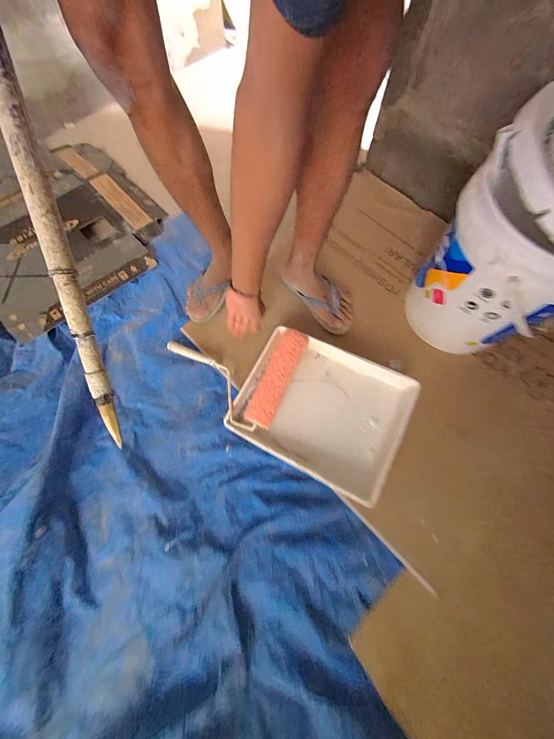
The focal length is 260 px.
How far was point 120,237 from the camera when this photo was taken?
762mm

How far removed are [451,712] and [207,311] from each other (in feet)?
3.14

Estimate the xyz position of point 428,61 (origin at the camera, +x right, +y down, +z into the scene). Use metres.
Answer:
(0.373, -0.758, 0.629)

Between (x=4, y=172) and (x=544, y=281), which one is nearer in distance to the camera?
(x=544, y=281)

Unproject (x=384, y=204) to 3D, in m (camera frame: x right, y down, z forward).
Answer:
(0.360, -0.556, 0.859)

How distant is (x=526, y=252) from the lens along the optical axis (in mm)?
368

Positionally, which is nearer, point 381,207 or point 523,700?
point 523,700

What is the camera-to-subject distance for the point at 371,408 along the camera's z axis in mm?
589

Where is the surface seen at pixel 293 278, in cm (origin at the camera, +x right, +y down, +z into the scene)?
(4.4, -24.1, 67.9)

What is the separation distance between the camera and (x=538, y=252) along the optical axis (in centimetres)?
35.9

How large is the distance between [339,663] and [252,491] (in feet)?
1.09

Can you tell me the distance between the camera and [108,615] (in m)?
0.50

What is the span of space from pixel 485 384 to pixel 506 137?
51.3 cm

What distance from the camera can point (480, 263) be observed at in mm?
438

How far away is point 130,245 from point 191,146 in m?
0.41

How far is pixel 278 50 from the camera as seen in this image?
217mm

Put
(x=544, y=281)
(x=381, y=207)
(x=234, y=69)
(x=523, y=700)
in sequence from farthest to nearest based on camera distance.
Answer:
(x=234, y=69), (x=381, y=207), (x=523, y=700), (x=544, y=281)

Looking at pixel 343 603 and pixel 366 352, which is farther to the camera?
pixel 366 352

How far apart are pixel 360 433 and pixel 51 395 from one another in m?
0.71

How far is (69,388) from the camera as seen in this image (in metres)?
0.58

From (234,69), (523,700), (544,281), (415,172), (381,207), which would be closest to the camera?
(544,281)

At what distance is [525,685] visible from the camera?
469mm

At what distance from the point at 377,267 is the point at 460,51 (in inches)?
18.74
